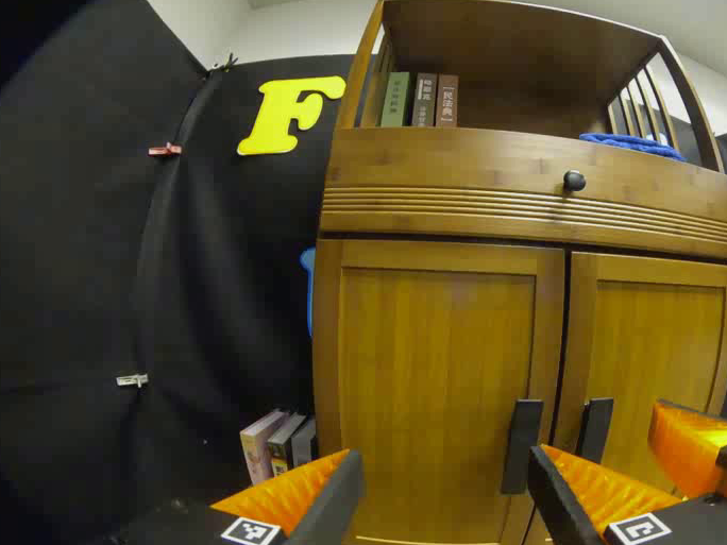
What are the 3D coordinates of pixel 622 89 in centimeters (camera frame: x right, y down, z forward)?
(60.5, -55.4, 55.2)

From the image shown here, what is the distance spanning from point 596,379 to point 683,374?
0.14 m

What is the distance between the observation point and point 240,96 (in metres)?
0.92

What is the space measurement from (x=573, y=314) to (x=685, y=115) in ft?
4.16

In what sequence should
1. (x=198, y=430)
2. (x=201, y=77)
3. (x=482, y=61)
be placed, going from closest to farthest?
(x=482, y=61)
(x=198, y=430)
(x=201, y=77)

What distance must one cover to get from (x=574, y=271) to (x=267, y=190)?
2.566 ft

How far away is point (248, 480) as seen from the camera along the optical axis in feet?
2.75

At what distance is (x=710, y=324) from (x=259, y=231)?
0.96 m

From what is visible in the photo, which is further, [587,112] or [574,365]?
[587,112]

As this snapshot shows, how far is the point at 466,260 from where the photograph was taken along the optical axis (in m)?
0.35

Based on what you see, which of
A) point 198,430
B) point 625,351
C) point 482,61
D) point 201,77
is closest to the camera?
point 625,351

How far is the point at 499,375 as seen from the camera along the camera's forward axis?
1.109 feet

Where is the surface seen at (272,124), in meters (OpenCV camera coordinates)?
(-0.287, -0.484, 0.891)

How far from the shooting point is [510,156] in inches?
13.88

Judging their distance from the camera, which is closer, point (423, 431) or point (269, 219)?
point (423, 431)

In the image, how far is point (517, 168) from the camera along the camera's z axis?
349 mm

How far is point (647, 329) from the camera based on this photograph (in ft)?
0.96

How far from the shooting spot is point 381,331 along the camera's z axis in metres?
0.37

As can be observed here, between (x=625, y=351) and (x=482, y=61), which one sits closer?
(x=625, y=351)

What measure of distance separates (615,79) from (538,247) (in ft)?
2.23

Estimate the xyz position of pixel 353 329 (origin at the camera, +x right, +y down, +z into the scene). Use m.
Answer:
(-0.012, 0.072, 0.375)

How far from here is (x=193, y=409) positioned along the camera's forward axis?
834 millimetres

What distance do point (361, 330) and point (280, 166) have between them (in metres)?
0.69
